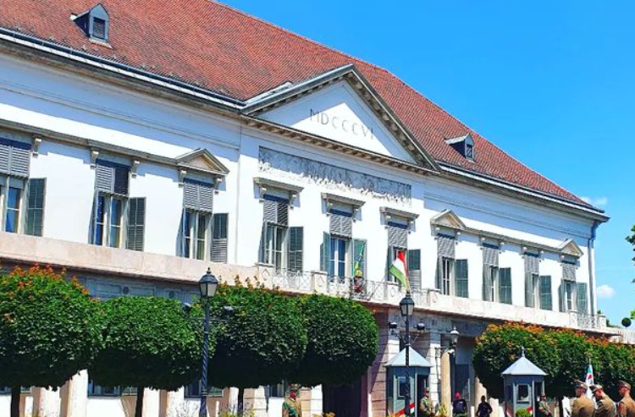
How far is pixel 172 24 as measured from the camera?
35477 millimetres

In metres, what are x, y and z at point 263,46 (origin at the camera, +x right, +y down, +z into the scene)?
(-2.20, -6.65, 39.33)

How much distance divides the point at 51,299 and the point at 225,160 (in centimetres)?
1264

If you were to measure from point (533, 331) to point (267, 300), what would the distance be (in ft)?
43.2

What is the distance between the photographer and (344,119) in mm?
36933

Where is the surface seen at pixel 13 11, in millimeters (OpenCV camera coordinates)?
(-9008, -5839, 28571)

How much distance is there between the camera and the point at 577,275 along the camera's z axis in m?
48.0

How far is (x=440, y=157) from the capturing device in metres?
41.7

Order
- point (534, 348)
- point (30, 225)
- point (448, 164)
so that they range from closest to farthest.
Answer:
point (30, 225)
point (534, 348)
point (448, 164)

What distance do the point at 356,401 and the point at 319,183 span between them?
8.42 m

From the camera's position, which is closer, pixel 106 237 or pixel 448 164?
pixel 106 237

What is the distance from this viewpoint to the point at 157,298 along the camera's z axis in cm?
2365

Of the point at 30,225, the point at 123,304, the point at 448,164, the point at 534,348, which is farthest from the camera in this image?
the point at 448,164

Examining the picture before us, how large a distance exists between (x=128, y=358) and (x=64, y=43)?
1112 cm

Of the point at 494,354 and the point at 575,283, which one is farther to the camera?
the point at 575,283

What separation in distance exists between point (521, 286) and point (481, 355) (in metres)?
11.4

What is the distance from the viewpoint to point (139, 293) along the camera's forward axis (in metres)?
28.9

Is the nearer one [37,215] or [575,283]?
[37,215]

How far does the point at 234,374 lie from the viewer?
82.3ft

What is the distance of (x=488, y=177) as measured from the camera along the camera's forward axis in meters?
43.0

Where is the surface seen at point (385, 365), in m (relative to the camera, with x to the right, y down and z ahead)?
(2.44, 5.63, 34.16)

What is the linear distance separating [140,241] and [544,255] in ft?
77.1

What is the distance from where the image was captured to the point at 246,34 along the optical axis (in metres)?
39.4
